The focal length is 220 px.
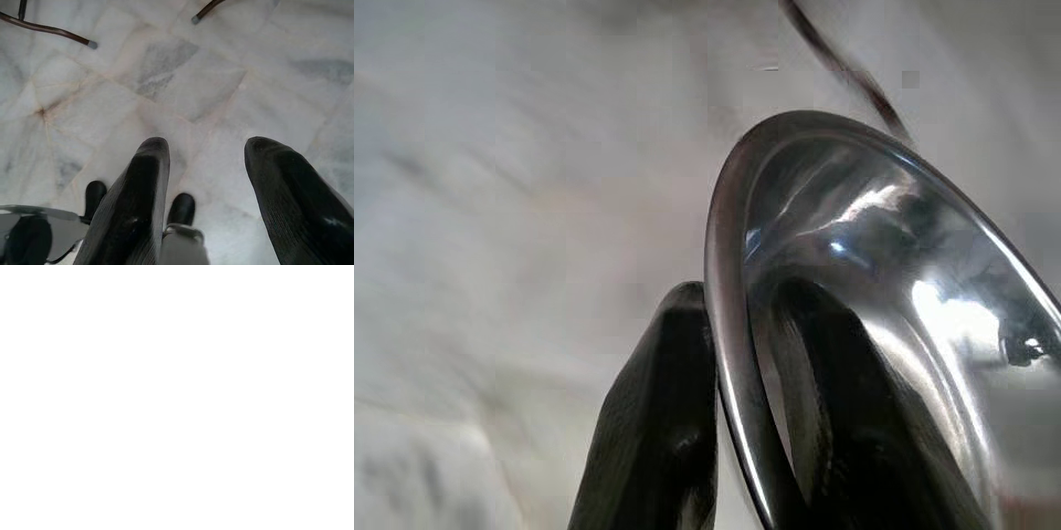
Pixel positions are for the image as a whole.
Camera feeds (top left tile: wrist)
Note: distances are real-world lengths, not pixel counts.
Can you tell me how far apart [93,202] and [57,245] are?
0.29 m

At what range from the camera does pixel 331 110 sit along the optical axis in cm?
67.7

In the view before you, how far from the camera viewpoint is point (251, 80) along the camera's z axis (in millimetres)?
727

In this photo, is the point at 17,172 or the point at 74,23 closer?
the point at 17,172

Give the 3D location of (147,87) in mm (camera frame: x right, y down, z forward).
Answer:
(-103, -149, 766)

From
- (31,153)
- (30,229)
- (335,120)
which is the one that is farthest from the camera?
(31,153)

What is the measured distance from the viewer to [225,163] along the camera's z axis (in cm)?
67.7

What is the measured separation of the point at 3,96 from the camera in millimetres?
836

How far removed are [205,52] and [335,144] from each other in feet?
1.61

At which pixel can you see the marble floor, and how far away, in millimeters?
[221, 71], 746 millimeters

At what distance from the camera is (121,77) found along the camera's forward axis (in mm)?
788

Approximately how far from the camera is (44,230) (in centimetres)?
35.1

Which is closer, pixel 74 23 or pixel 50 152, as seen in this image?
pixel 50 152

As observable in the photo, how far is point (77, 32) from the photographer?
86.6cm

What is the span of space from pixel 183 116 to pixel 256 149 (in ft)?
2.09

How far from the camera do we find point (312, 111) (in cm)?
68.3

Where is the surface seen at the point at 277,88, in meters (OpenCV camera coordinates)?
(0.316, -0.134, 0.712)

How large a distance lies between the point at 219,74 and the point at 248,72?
0.09 meters
